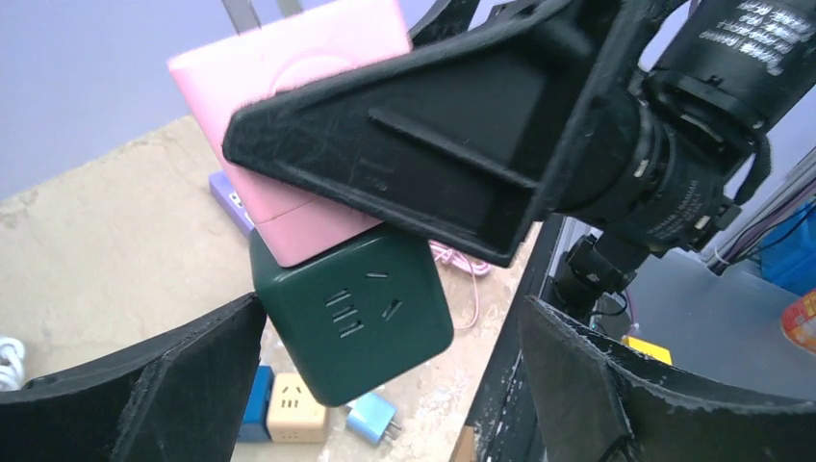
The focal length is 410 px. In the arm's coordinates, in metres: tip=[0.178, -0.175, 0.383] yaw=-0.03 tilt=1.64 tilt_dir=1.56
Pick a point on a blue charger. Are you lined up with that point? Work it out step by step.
Blue charger: pixel (369, 421)
Going straight down, the gripper lands at: (392, 302)
Error right in the image ≈ 0.025 m (measured parallel to the ground, though from here the point appears left of the landing spot)
Error up in the image ≈ 0.091 m (measured parallel to the ground, though from here the point appears below the landing spot)
Image right, in the arm's axes = (cos(yaw), sin(yaw)) = (cos(-0.03), sin(-0.03)) = (1.000, -0.030)
Image up, in the arm's axes = (-sin(yaw), cos(yaw)) = (0.030, 1.000)
Move = error right × image right + error up × image up = 0.025 × (1.000, -0.030) + 0.091 × (0.030, 1.000) = (0.028, 0.090) m
New position = tip + move = (0.178, -0.175) + (0.028, 0.090) = (0.206, -0.085) m
Length of the move = √(0.028² + 0.090²) = 0.094 m
Lined up (within 0.02 m)? 0.094 ≥ 0.02, so no
